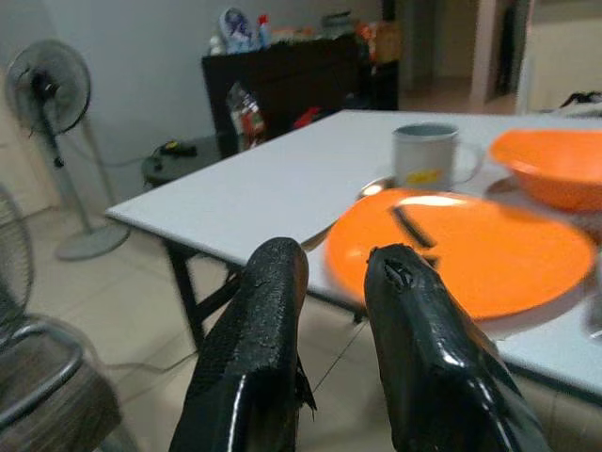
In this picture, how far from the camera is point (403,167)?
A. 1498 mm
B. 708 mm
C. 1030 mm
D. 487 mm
D. 487 mm
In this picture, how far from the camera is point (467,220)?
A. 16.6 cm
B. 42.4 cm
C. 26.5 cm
B. 42.4 cm
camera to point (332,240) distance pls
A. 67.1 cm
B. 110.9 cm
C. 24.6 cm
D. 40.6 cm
D. 40.6 cm
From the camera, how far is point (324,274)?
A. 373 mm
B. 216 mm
A. 373 mm
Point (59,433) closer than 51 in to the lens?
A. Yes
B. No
A. Yes
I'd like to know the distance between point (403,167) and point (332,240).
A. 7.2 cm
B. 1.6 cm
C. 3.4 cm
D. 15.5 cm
D. 15.5 cm
